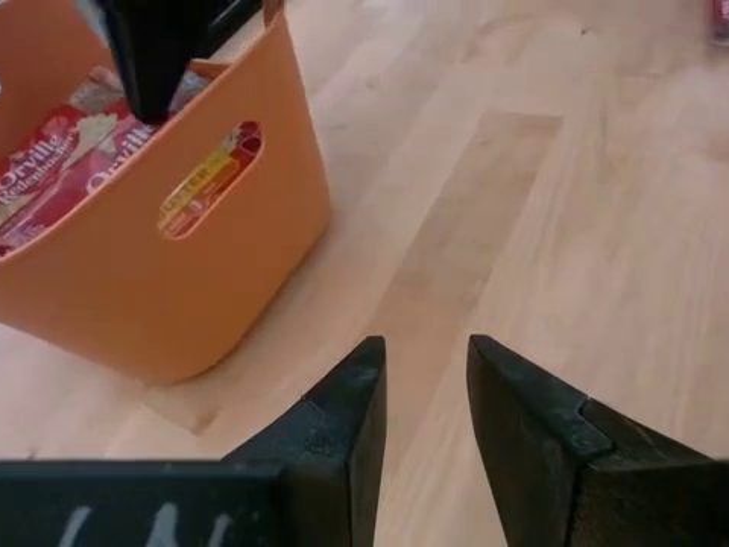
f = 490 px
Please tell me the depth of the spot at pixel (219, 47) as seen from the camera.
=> 0.495 m
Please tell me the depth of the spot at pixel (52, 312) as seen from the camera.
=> 0.180 m
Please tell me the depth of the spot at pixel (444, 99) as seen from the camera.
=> 0.337 m
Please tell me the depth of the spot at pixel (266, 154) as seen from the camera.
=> 0.223 m
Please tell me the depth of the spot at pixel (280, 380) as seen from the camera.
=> 0.243 m
